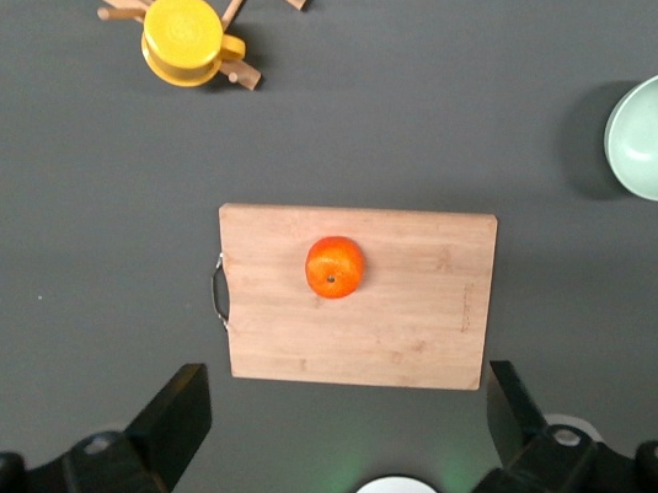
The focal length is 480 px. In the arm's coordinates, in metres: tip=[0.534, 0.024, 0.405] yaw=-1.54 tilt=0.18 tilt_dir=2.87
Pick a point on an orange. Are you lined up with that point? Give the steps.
Orange: pixel (333, 266)
Spot straight below the gripper: (390, 174)
Offset right in the image ≈ -0.061 m
Offset up in the image ≈ -0.089 m
Image right, in the arm's axes = (cos(yaw), sin(yaw)) = (cos(-1.54), sin(-1.54)) = (0.031, -1.000)
Image up, in the arm's axes = (-sin(yaw), cos(yaw)) = (1.000, 0.031)
Move = offset right × image right + offset up × image up = -0.061 × (0.031, -1.000) + (-0.089) × (1.000, 0.031) = (-0.091, 0.058) m
Goal = tip + move = (0.534, 0.024) + (-0.091, 0.058) = (0.443, 0.082) m
Length of the move = √((-0.091)² + 0.058²) = 0.108 m
Lined up (within 0.02 m)? 0.108 ≥ 0.02, so no
